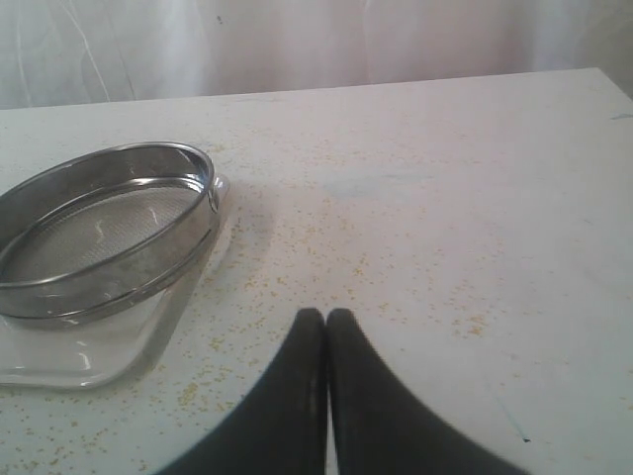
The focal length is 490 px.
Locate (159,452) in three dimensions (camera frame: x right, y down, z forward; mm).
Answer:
(-87, 131, 274)

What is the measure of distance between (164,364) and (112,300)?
0.065 metres

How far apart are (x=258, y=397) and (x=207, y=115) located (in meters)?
0.655

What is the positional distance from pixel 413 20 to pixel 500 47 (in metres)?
0.128

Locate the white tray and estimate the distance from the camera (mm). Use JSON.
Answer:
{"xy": [89, 358], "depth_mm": 336}

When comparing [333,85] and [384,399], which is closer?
[384,399]

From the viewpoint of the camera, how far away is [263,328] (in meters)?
0.340

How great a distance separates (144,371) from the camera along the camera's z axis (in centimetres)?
32.2

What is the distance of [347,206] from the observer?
0.454 m

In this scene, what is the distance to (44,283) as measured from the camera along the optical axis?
12.86 inches

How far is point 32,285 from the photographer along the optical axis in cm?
32.8

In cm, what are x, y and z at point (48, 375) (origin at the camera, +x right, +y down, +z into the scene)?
(-17.6, 10.4, 32.6)

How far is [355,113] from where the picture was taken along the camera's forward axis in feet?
2.080

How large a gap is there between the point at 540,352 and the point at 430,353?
0.064 metres

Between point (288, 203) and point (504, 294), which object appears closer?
point (504, 294)

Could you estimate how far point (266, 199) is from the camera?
482mm

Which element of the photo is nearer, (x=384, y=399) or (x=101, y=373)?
(x=384, y=399)

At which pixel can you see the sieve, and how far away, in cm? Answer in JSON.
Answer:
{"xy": [99, 229], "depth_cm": 46.7}

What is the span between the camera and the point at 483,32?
2.241 ft
